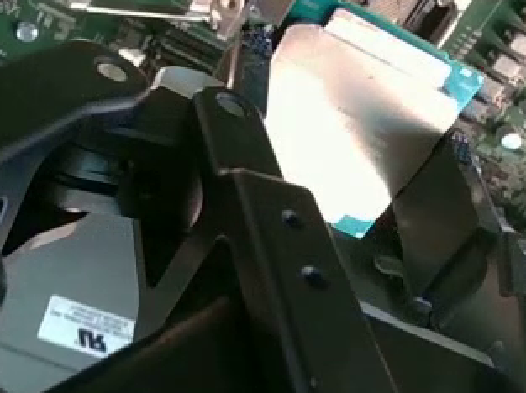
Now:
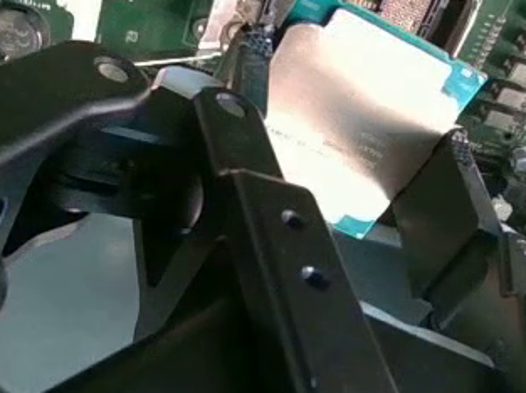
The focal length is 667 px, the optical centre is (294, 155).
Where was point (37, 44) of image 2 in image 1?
out of view
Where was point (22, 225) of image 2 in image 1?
on the gripper
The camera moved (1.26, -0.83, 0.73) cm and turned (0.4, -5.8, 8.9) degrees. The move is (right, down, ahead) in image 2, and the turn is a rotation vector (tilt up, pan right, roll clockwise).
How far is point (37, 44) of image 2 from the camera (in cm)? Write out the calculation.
Match in image 1: out of view, so can't triangulate
Depth by eye: about 24.3 cm
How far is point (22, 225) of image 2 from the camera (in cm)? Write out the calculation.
Match in image 1: it moves with the camera, so can't triangulate
Depth by eye: about 10.0 cm
